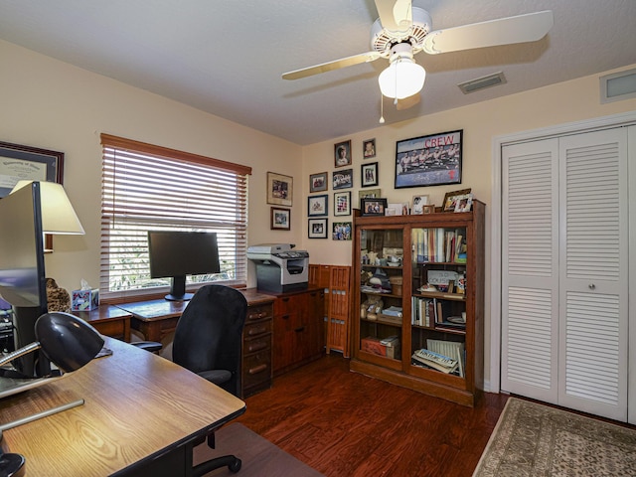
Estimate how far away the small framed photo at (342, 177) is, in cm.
372.9
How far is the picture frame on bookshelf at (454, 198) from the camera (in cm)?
282.2
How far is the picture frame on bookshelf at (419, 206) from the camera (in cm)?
305.3
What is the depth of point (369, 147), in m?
3.52
